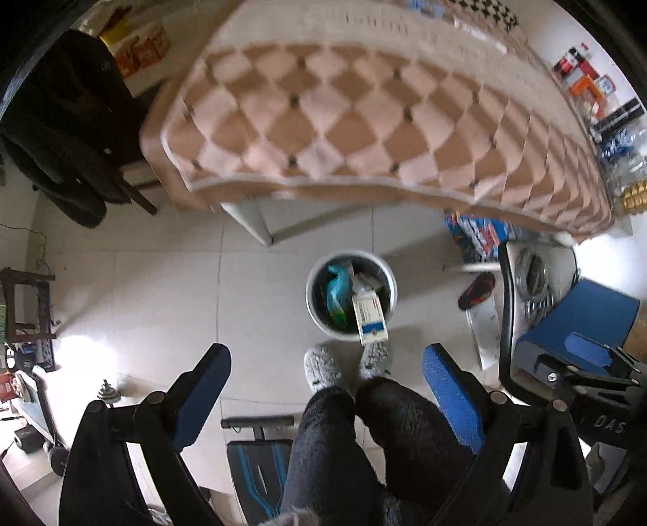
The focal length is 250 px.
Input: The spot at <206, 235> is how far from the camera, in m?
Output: roughly 0.910 m
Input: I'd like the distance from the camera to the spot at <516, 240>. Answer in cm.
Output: roughly 55.8 cm
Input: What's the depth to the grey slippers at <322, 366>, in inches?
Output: roughly 32.2 in
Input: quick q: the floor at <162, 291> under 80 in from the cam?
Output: yes
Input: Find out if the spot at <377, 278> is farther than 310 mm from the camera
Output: yes
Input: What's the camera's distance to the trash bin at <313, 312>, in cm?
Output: roughly 64.5 cm
